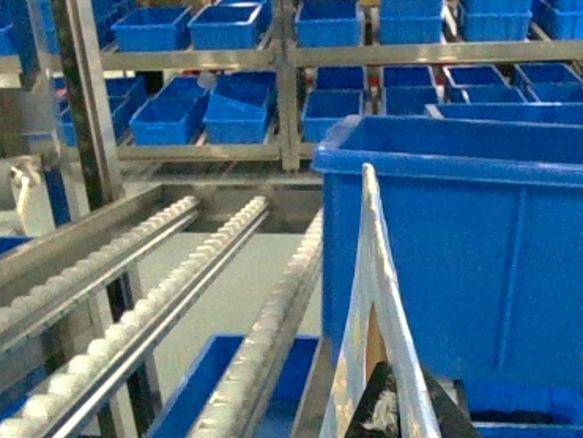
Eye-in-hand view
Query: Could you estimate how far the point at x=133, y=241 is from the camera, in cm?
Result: 103.2 cm
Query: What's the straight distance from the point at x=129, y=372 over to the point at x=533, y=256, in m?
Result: 0.407 m
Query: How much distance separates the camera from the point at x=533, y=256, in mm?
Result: 451 mm
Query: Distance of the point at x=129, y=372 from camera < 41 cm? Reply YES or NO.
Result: NO
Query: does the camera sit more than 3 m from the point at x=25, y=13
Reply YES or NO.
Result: NO
